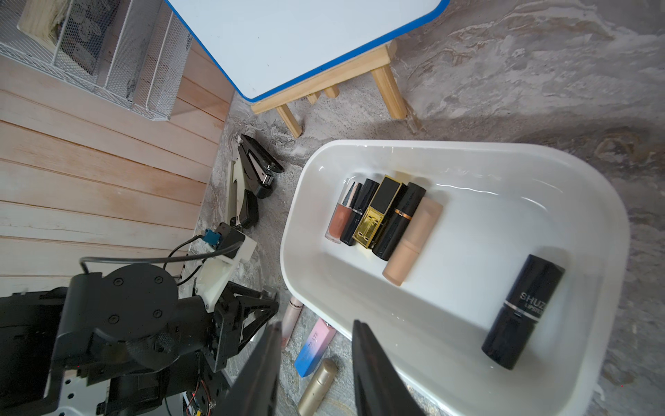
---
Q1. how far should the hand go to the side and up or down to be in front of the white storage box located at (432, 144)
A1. right 8.6 centimeters and up 4.7 centimeters

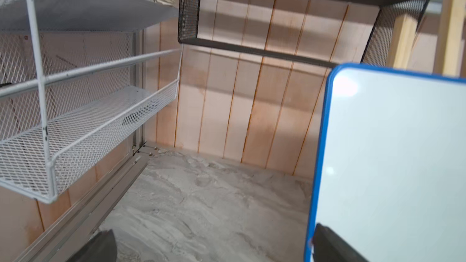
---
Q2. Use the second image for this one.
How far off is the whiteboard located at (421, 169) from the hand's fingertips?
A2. 20.3 centimeters

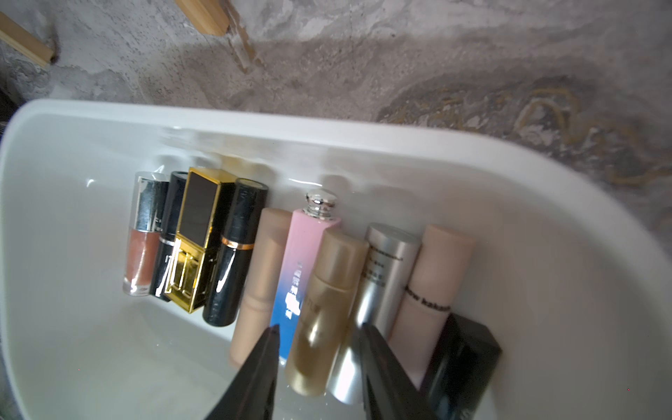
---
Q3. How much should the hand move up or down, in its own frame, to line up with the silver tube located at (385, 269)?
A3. up 2.4 centimeters

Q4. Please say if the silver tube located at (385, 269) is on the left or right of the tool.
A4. right

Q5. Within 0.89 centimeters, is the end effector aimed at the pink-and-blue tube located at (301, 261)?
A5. no

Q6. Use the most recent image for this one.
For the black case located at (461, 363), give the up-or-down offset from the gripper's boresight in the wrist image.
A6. down 0.3 centimeters

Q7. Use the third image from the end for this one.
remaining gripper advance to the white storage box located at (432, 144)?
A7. 11.9 centimeters

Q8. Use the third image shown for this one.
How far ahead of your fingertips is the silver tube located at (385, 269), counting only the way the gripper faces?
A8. 1.2 centimeters

